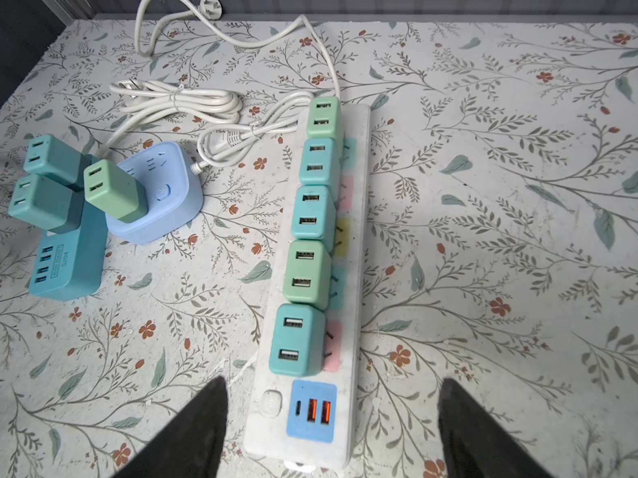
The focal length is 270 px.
(1) gripper to the white power strip: go left or go right?
Solution: left
(2) What is the Euclidean distance from the gripper fingertips to the teal plug located at column 299, row 323? (Unit: cm)
Solution: 8.4 cm
(3) Report the horizontal and vertical correction that brings the gripper in line with the green charger located at column 115, row 193. (Unit: cm)
Solution: left 19.6 cm and up 0.8 cm
(4) Give the along-axis distance from the fingertip plane to the green charger located at column 115, row 193. (Unit: cm)
Solution: 18.2 cm
(5) What's the approach-axis offset to the white power strip from the fingertips? (Unit: cm)
Solution: 5.2 cm
